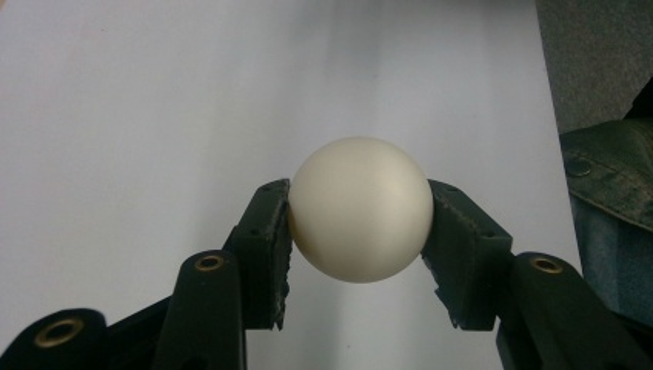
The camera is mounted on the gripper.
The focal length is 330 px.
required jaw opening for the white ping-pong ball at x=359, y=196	4 centimetres
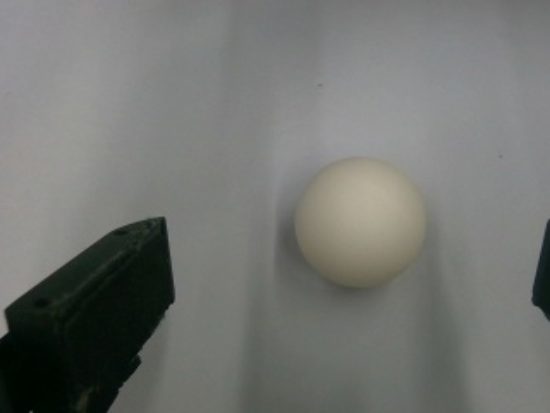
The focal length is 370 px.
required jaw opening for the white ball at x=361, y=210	4 centimetres
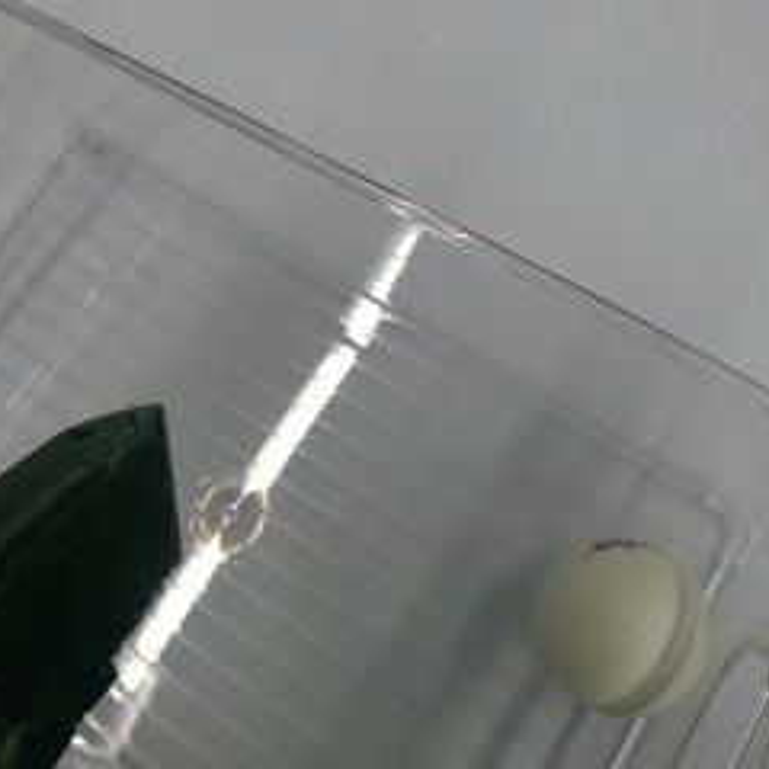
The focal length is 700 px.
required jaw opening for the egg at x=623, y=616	4 centimetres
